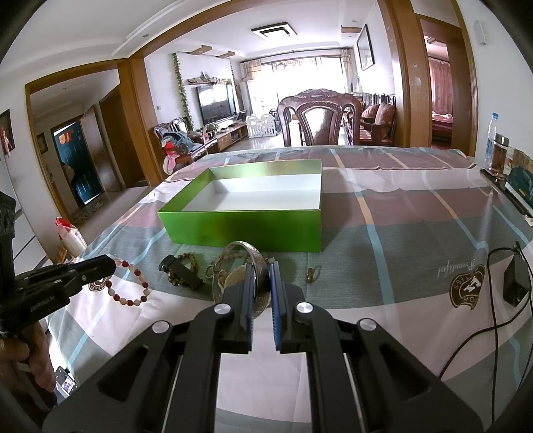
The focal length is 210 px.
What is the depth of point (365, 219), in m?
0.332
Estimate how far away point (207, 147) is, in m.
3.384
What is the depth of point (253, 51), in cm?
435.6
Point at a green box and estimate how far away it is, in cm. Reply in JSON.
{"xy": [249, 190], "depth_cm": 49.1}
